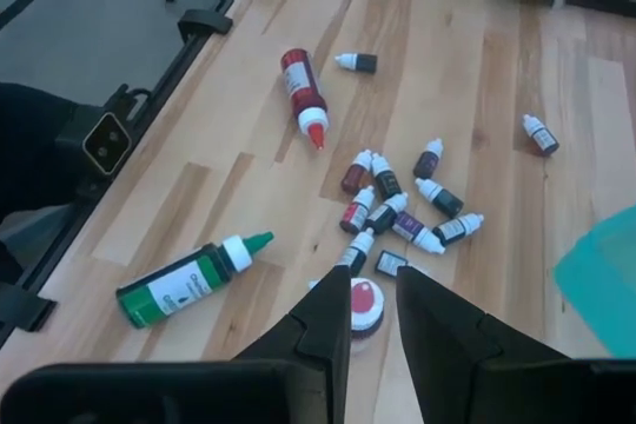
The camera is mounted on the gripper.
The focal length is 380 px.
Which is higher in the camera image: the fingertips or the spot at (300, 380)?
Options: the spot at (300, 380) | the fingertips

the fingertips

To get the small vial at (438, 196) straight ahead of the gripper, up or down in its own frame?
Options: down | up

down

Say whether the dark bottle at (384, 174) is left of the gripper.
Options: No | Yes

No

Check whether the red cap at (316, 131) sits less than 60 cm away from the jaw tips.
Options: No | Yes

Yes

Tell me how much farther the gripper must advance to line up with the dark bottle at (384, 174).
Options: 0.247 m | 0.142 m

0.247 m

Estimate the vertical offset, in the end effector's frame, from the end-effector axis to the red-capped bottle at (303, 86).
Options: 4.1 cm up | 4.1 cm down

4.1 cm up

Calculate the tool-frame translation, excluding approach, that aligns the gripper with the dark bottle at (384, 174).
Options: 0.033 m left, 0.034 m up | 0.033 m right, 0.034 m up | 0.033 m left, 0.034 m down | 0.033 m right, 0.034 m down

0.033 m right, 0.034 m down

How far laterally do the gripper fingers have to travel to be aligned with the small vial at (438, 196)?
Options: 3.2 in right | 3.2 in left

3.2 in right

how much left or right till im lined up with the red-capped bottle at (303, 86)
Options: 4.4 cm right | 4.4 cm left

4.4 cm left

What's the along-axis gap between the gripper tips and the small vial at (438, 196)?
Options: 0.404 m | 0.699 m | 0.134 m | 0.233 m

0.233 m

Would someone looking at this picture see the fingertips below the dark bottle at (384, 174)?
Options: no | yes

yes

